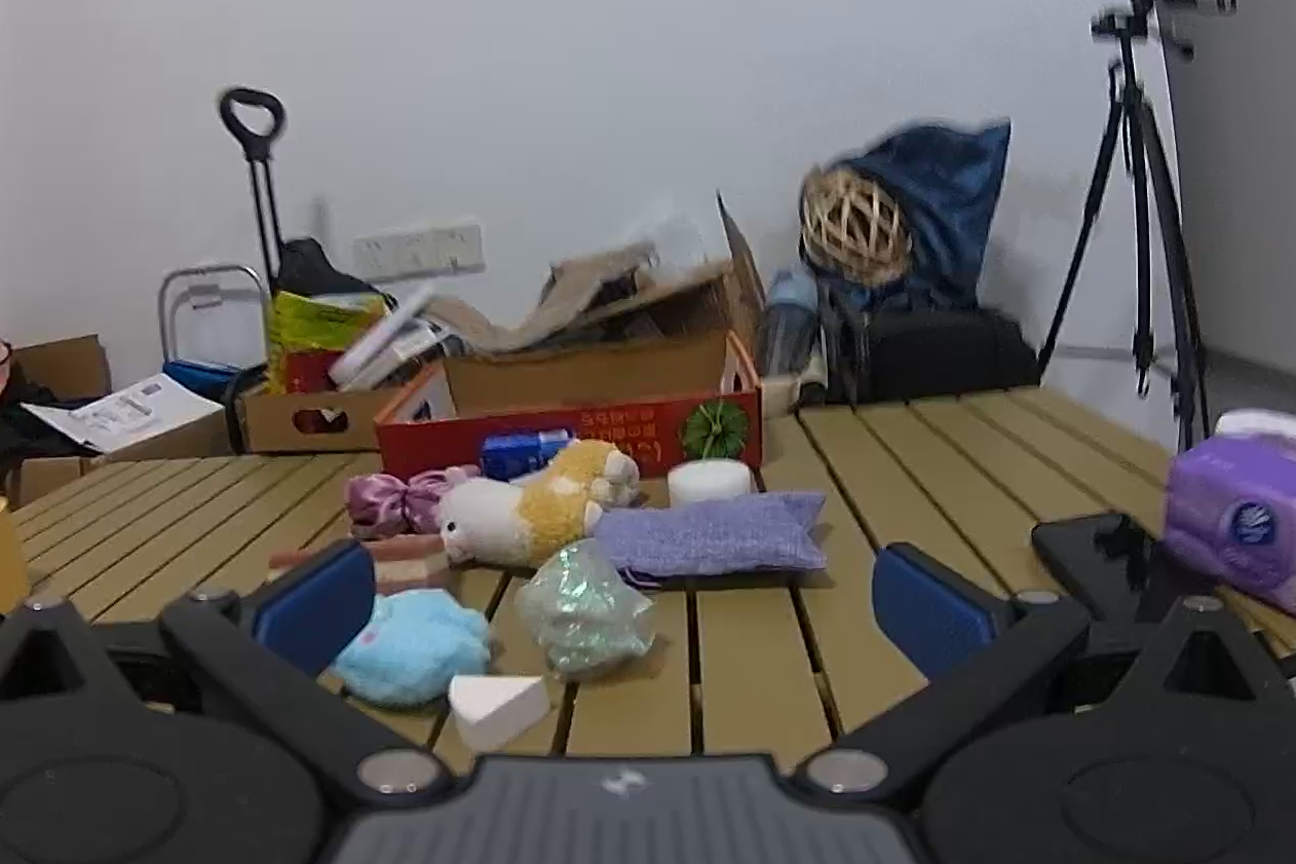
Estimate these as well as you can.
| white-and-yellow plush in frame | yes |
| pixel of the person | not in this picture |
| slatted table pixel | x=922, y=480 |
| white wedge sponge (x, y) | x=501, y=711 |
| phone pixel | x=1102, y=552 |
